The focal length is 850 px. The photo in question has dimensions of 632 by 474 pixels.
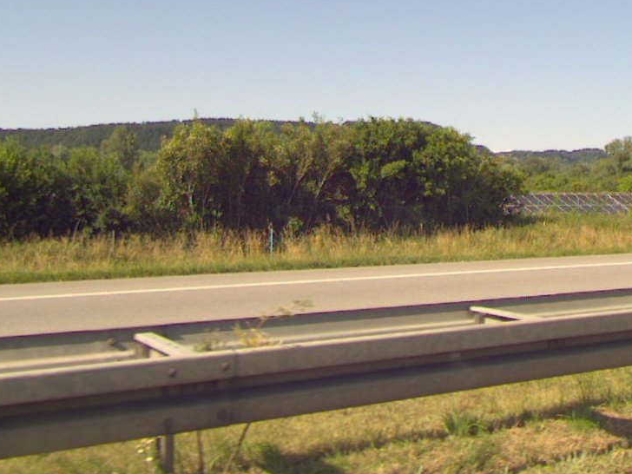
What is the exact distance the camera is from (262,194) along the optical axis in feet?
92.4

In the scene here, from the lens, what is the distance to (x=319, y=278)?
1345cm

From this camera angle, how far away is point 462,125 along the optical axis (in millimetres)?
34648

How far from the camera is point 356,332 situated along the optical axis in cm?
461

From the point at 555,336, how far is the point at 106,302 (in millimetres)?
7195

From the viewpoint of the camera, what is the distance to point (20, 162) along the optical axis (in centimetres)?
2550

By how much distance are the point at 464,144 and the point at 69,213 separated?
1387cm

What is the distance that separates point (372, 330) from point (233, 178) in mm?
23047

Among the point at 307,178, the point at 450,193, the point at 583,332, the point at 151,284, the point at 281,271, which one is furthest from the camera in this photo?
the point at 450,193

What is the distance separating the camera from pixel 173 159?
26.1 metres

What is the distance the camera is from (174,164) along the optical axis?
26508mm

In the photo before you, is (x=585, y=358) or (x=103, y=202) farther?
(x=103, y=202)

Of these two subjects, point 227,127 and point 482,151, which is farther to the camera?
point 482,151

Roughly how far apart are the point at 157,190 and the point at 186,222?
1.32m

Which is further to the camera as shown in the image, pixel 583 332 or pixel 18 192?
pixel 18 192

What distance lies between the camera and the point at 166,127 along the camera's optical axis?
89.0ft

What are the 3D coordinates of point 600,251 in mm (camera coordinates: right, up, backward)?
(6268, -294, -18717)

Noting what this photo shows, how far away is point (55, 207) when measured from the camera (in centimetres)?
2612

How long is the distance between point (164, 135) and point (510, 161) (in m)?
13.7

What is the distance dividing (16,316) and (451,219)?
2480 centimetres

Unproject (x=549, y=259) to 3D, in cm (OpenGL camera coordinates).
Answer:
(454, -41, -1656)

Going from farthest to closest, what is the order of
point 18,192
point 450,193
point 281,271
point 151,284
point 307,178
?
point 450,193 → point 307,178 → point 18,192 → point 281,271 → point 151,284

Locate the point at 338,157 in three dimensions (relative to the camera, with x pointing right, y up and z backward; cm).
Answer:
(79, 270, -2976)
